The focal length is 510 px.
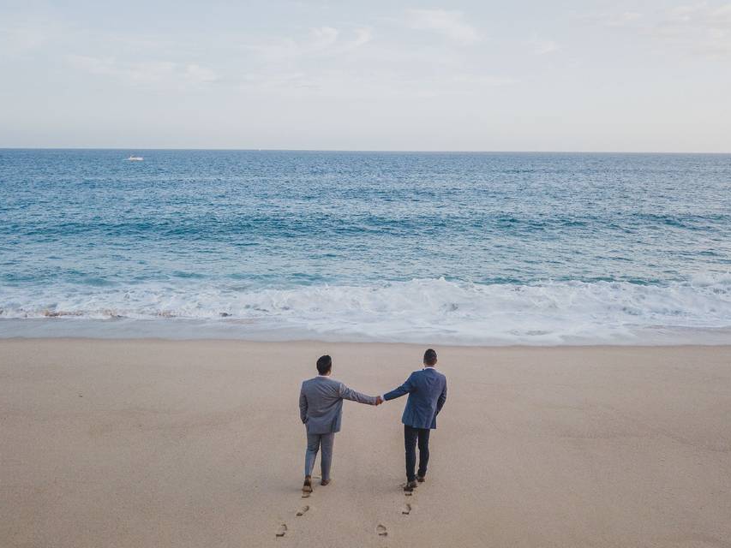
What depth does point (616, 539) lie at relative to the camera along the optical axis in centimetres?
537

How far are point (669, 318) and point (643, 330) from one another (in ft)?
5.89

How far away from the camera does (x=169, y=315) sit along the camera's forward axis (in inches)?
565

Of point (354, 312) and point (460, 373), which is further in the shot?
point (354, 312)

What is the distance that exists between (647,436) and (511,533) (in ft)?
10.8

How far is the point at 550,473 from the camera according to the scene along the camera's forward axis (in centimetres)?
656

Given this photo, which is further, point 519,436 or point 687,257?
point 687,257

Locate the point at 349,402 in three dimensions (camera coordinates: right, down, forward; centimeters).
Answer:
(-28, 219, 866)

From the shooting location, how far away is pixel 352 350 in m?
11.3

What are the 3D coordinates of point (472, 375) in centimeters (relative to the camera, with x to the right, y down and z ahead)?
(205, 194, 969)

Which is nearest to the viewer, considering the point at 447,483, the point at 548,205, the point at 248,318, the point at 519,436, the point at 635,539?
the point at 635,539

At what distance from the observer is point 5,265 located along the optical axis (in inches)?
802

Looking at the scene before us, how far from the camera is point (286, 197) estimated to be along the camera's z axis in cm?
4439

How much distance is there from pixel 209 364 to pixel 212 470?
3844 millimetres

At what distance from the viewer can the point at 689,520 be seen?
222 inches

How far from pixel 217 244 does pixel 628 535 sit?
2259 centimetres

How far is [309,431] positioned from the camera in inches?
240

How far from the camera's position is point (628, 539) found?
211 inches

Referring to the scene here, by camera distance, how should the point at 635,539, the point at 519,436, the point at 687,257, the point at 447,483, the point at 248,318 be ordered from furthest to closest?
1. the point at 687,257
2. the point at 248,318
3. the point at 519,436
4. the point at 447,483
5. the point at 635,539

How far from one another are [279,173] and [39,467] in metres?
74.1

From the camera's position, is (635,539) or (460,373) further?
(460,373)

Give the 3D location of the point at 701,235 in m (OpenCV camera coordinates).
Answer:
(18.18, -2.11, 27.11)

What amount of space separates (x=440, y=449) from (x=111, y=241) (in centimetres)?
2320
